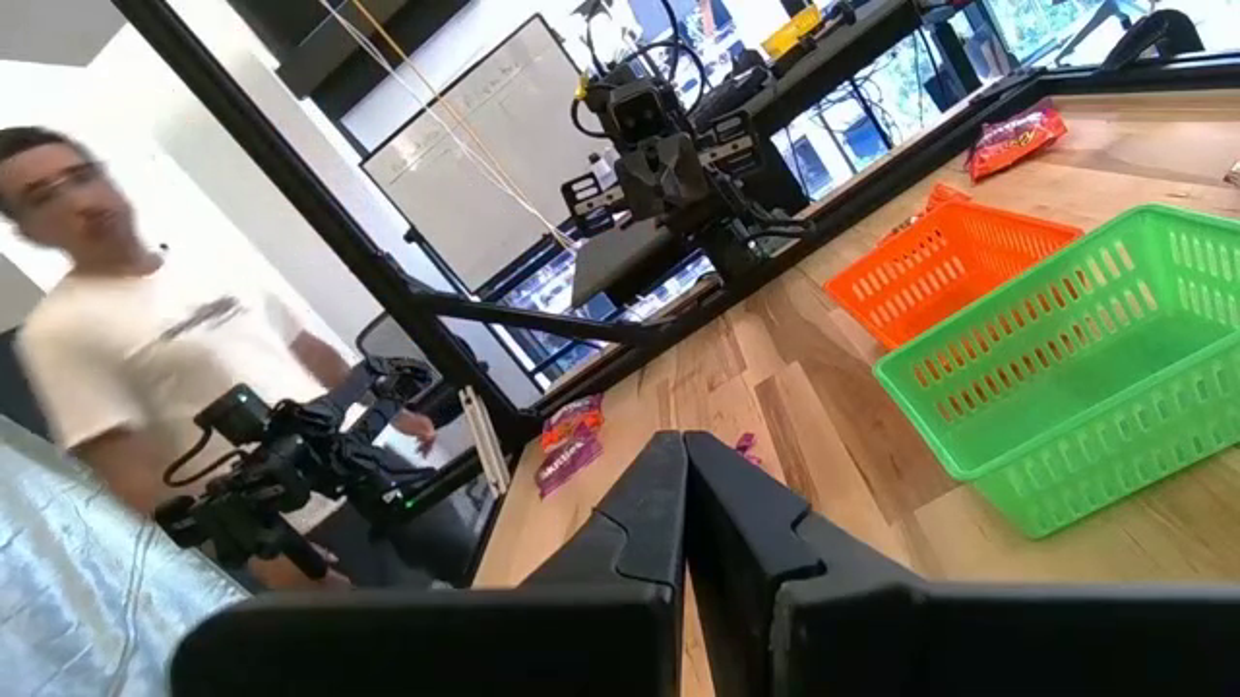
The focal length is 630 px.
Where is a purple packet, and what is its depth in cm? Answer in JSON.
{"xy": [578, 452], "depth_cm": 68.0}
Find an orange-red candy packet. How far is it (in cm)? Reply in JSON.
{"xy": [1014, 138], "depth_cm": 59.2}
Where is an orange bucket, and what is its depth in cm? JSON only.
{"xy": [971, 244], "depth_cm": 45.1}
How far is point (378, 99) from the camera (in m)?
2.242
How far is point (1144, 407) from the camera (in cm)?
23.1
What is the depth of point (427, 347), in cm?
78.5
